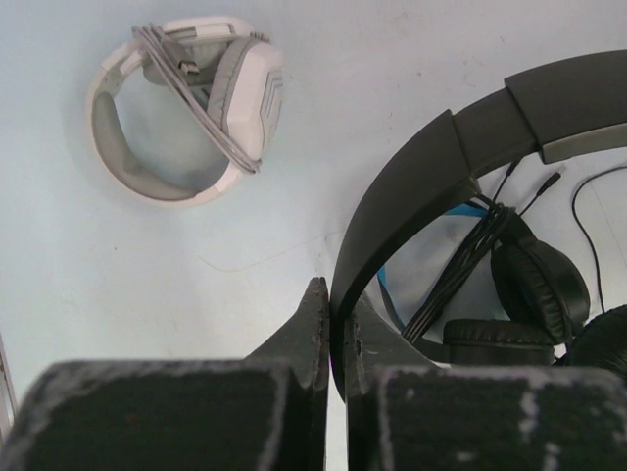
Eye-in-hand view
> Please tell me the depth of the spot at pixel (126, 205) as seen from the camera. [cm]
About 48 centimetres.
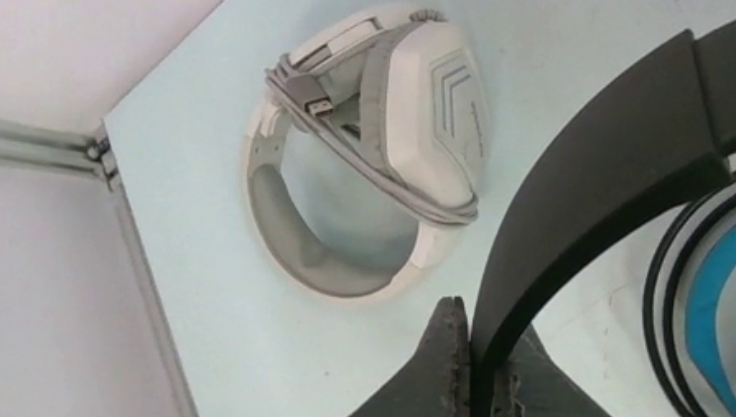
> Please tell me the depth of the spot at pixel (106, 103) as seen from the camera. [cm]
About 74 centimetres.
